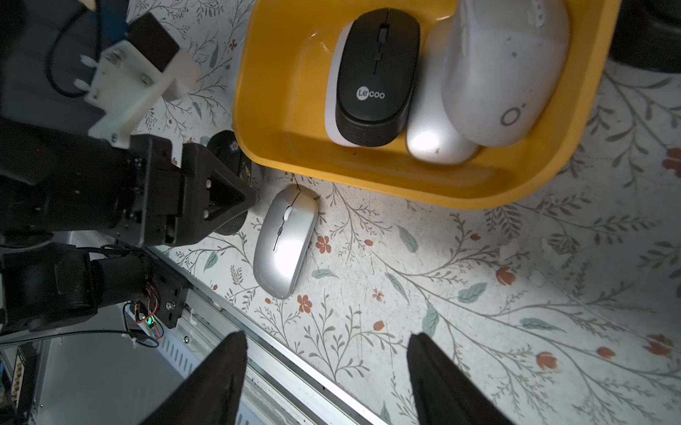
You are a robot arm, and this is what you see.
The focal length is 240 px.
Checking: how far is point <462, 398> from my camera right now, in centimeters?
That's 6.3 cm.
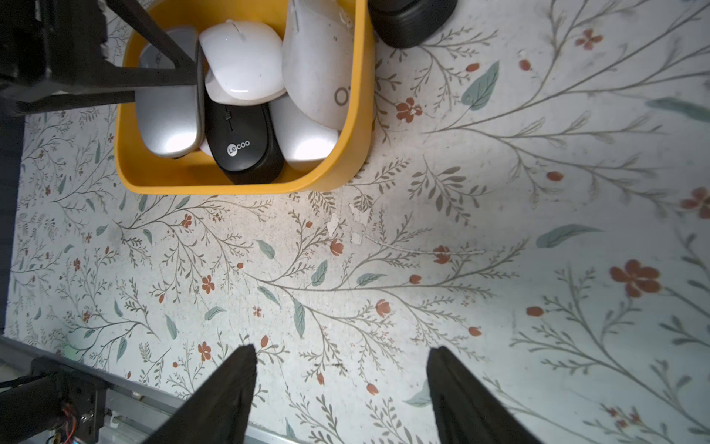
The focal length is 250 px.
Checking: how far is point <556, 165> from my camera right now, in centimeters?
That's 15.8 cm.
